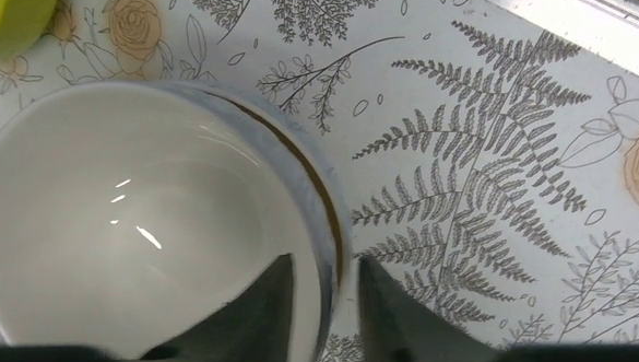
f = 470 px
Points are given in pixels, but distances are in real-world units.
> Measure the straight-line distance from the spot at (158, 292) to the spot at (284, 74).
10.8 cm.
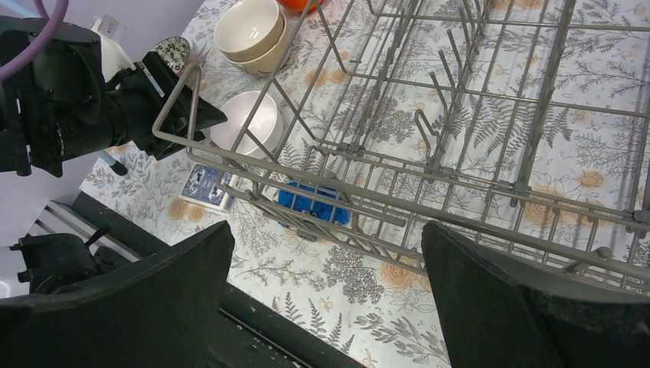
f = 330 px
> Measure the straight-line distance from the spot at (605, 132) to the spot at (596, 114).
2.4 cm.
